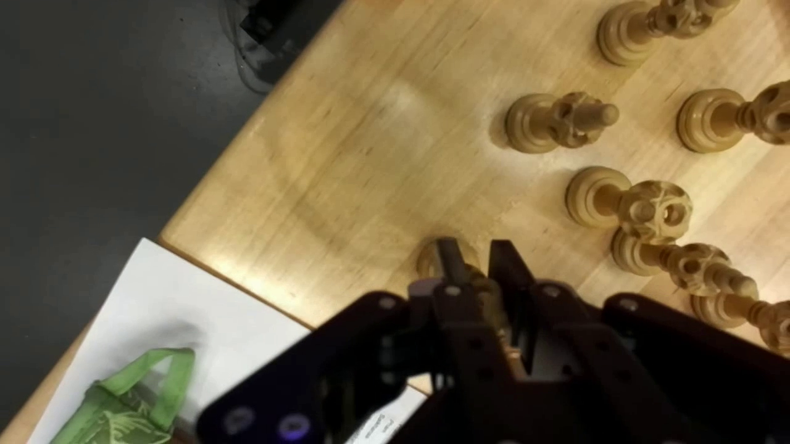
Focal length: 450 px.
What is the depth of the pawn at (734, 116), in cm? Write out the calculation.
Actual size ≈ 2.4 cm
Opposite edges: (732, 91), (737, 142)
Apparent size = √((737 - 732)² + (142 - 91)²) = 51 px
Depth = focal length × actual size / apparent size = 450 × 2.4 / 51 = 21.2 cm
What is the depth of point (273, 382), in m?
0.090
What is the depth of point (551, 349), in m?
0.106
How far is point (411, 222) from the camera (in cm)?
22.2
